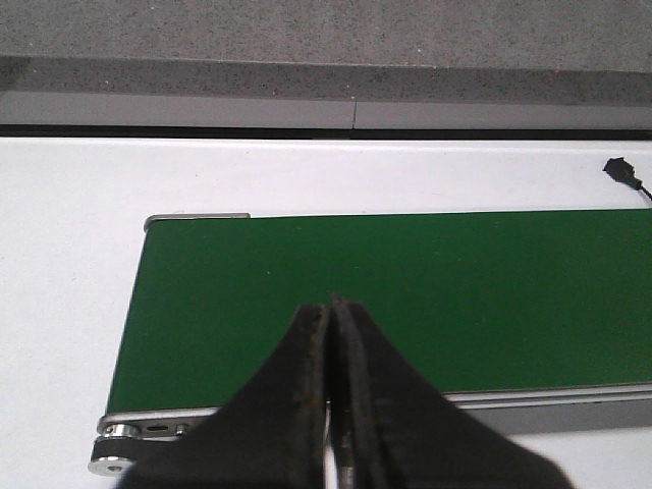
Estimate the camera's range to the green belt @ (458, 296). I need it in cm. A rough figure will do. Its depth is about 35 cm.
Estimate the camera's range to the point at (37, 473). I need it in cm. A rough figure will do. Its depth is about 32 cm.
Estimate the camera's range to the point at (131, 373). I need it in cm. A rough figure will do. Its depth is about 30 cm.
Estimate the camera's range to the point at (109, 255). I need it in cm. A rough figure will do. Its depth is about 45 cm.
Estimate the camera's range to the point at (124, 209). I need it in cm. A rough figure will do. Its depth is about 48 cm.
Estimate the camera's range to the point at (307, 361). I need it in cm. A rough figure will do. Its depth is about 9 cm.
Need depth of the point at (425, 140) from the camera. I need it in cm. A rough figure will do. 59 cm or so.
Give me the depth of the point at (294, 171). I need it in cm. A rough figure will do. Around 54 cm.
